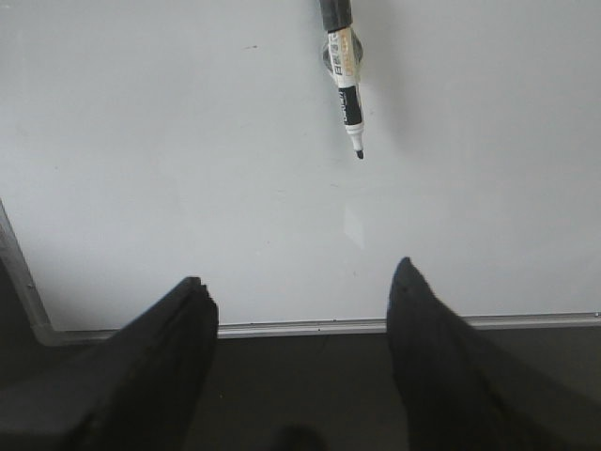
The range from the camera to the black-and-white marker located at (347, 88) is 33.0 centimeters.
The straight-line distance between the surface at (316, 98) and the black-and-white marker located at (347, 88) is 3.8 centimeters.
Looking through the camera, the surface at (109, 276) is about 44.9 centimeters away.
